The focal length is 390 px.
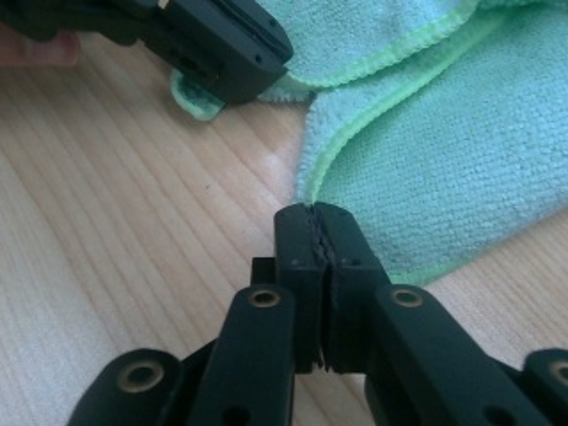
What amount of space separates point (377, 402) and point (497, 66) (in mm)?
95

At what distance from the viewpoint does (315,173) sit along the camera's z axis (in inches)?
3.95

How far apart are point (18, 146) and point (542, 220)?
18.0 cm

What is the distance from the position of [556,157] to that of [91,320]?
13.1 centimetres

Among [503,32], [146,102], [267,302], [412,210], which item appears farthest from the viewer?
[146,102]

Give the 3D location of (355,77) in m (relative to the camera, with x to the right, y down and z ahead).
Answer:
(0.021, -0.041, 0.115)

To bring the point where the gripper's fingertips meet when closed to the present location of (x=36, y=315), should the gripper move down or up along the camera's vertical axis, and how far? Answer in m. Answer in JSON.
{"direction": "down", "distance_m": 0.022}

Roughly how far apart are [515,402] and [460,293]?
0.196 ft

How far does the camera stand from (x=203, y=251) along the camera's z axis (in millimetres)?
119

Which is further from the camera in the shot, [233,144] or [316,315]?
[233,144]

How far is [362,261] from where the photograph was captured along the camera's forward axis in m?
0.075

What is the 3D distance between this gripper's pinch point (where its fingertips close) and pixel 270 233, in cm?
1.3

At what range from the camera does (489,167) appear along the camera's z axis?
94 millimetres

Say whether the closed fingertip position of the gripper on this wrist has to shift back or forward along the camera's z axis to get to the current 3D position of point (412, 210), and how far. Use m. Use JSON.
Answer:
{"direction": "back", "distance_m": 0.017}

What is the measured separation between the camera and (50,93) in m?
0.150

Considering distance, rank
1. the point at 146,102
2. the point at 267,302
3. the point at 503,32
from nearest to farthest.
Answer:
the point at 267,302
the point at 503,32
the point at 146,102

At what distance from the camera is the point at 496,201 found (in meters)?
0.091

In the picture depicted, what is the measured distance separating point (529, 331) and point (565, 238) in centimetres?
3.1

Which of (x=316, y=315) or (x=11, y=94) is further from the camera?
(x=11, y=94)

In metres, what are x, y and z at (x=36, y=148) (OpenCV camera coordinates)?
(-0.091, -0.024, 0.139)

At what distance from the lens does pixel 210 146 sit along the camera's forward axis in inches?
5.30

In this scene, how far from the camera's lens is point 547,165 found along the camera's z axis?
91mm

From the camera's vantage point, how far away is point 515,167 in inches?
3.64

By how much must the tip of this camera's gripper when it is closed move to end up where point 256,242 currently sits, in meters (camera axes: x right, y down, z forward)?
(-0.015, 0.001, 0.007)

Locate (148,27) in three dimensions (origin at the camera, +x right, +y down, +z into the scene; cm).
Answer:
(-3.8, -5.2, 10.7)

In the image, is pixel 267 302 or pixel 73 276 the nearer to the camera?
pixel 267 302

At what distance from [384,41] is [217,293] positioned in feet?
0.287
